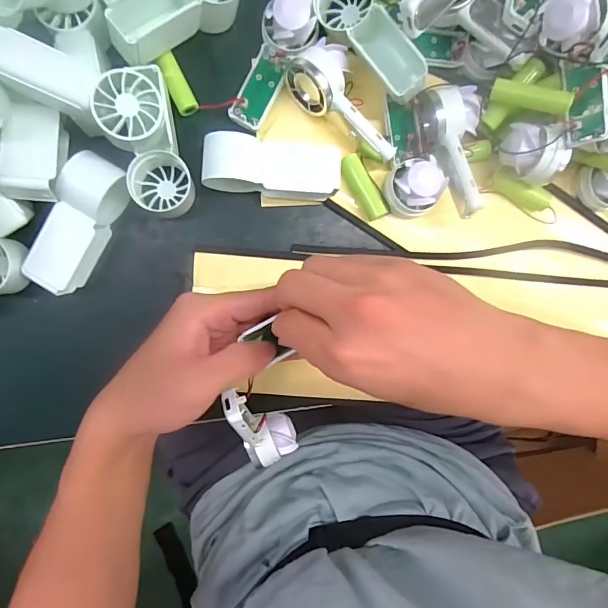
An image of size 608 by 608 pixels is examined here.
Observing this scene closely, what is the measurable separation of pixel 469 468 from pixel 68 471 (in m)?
0.36

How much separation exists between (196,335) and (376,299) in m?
0.12

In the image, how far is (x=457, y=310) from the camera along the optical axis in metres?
0.21

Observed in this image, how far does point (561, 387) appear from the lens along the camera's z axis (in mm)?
217

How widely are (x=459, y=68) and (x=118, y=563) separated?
16.59 inches

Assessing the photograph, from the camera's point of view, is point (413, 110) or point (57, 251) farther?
point (413, 110)

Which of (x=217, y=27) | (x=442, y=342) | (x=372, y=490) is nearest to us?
(x=442, y=342)

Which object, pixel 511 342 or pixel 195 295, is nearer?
pixel 511 342

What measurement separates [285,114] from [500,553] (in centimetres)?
33.8

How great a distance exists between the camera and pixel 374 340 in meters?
0.20

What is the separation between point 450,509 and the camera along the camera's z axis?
39.5cm

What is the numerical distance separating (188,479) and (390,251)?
325 millimetres

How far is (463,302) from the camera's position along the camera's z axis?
0.22 metres

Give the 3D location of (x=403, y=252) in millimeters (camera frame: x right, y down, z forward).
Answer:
(77, -39, 335)

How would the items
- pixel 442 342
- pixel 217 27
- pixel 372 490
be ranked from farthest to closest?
pixel 372 490
pixel 217 27
pixel 442 342

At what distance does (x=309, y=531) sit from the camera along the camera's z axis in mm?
394

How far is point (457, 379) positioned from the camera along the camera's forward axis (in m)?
0.21

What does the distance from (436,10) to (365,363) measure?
22.9 cm

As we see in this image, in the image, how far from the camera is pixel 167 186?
313 mm

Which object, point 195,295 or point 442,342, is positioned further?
point 195,295

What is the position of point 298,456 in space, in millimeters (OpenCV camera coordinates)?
(-5, 155, 441)

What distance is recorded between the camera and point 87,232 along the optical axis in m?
0.29

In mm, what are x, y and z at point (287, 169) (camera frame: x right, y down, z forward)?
(-11, -94, 303)
